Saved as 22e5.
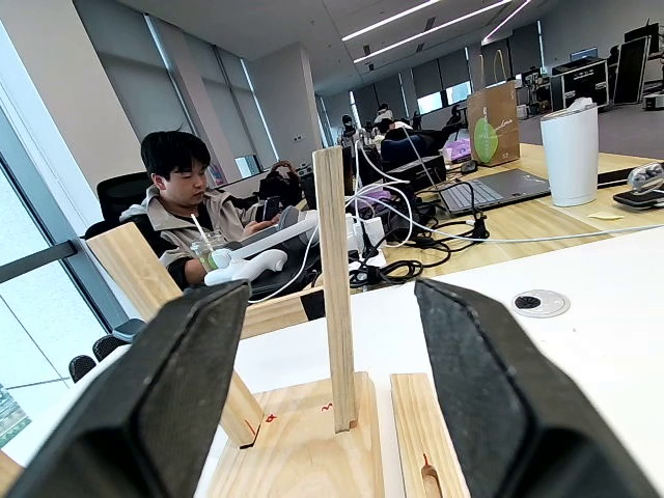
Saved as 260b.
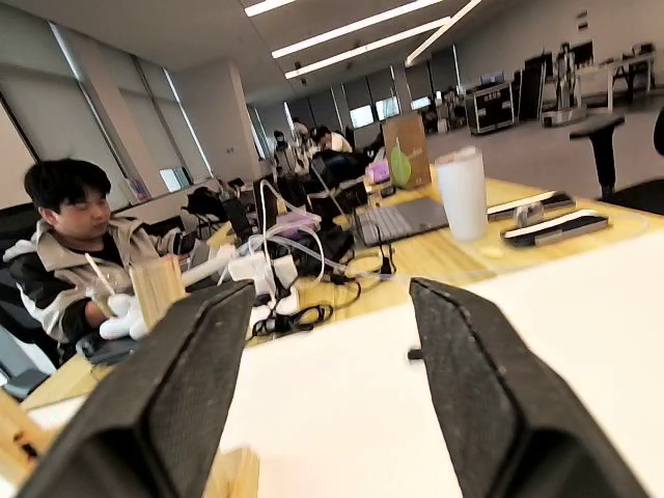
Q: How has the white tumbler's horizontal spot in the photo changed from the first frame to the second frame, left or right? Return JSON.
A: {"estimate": "left"}
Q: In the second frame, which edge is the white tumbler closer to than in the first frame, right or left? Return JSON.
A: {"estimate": "left"}
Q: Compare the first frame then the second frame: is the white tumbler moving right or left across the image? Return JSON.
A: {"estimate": "left"}
